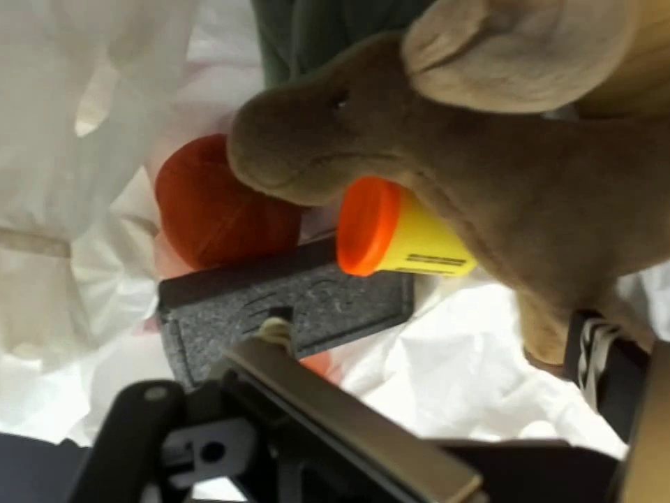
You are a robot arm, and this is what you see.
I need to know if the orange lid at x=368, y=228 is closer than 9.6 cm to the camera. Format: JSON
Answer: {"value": false}
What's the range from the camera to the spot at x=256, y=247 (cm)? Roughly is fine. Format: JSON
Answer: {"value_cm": 25}
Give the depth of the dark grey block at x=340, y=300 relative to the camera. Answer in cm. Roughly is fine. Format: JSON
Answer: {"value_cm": 25}
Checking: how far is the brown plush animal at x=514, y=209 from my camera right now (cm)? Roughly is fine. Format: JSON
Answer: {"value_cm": 16}
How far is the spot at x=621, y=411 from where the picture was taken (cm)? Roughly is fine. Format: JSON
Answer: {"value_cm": 13}
